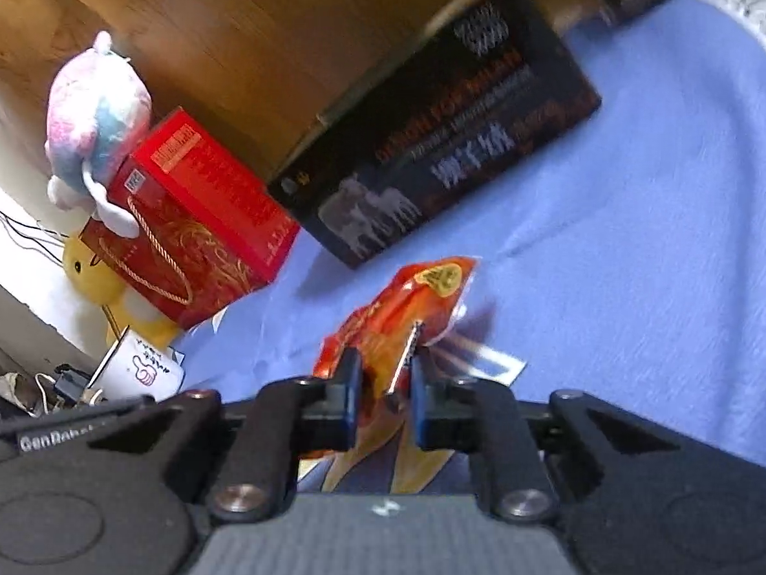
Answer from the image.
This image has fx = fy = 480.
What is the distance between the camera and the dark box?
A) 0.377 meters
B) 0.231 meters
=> B
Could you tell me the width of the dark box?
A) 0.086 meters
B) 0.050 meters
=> A
